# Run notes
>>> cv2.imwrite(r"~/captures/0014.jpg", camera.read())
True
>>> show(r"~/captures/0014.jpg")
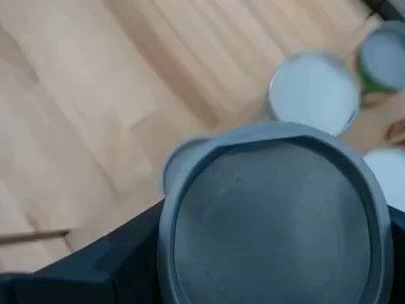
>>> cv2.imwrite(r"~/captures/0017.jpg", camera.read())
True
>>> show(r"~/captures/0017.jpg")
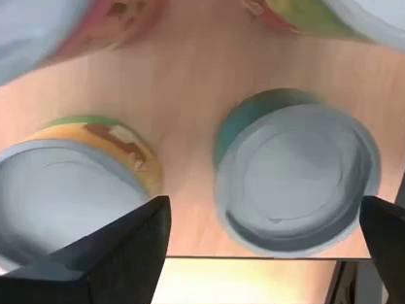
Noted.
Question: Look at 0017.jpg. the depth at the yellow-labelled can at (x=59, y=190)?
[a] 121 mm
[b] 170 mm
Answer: [a] 121 mm

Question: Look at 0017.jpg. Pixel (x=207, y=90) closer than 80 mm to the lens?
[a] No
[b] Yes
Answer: [a] No

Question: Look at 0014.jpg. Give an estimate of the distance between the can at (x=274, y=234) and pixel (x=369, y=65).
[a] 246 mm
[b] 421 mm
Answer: [a] 246 mm

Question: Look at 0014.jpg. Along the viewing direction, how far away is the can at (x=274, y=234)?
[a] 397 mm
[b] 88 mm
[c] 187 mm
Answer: [b] 88 mm

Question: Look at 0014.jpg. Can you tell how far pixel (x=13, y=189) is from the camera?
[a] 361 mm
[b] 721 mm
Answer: [a] 361 mm

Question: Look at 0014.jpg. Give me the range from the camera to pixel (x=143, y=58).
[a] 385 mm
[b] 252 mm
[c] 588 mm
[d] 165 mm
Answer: [a] 385 mm

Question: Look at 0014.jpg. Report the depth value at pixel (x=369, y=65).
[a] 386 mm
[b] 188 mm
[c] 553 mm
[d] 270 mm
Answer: [d] 270 mm

